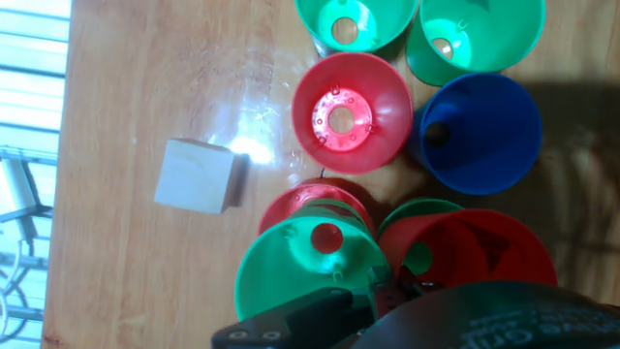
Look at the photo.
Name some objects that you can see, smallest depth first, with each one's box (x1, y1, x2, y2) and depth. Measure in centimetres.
1. white cube block: [155, 140, 238, 214], 31.6 cm
2. red plastic cup: [292, 53, 413, 174], 34.1 cm
3. blue plastic cup: [407, 73, 542, 195], 34.3 cm

